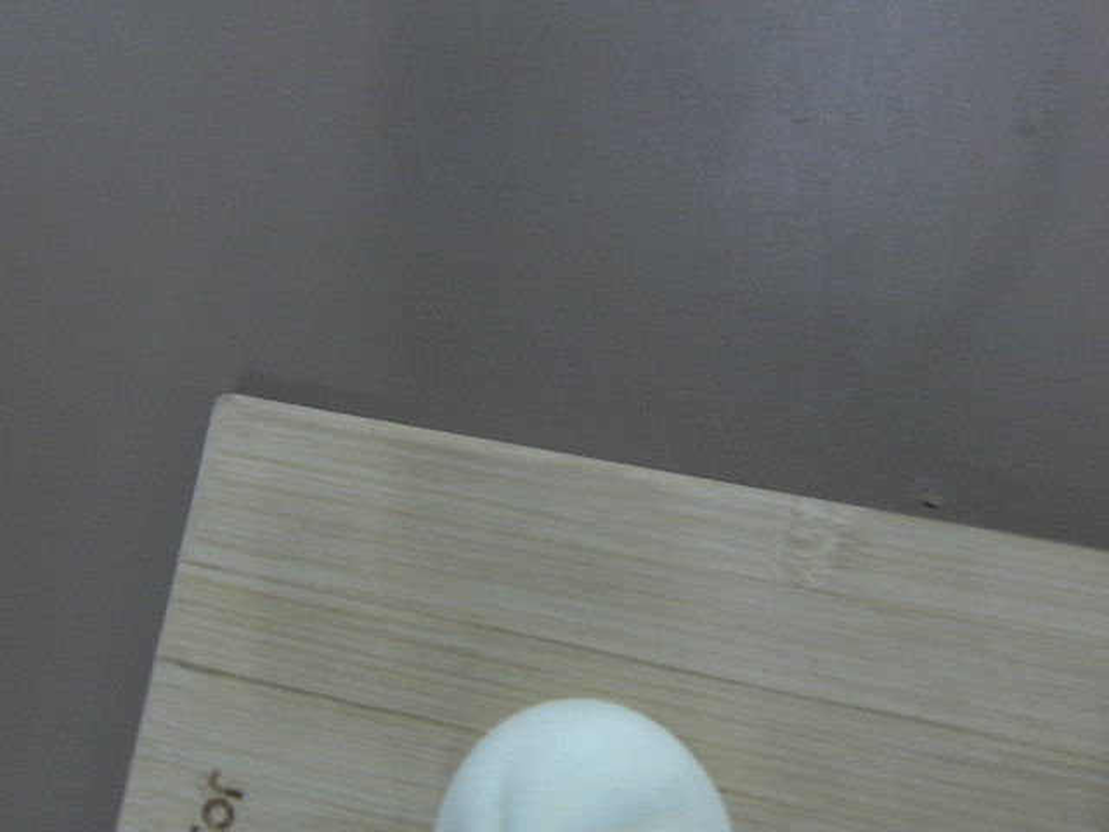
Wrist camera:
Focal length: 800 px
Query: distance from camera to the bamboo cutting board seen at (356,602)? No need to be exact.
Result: roughly 7in
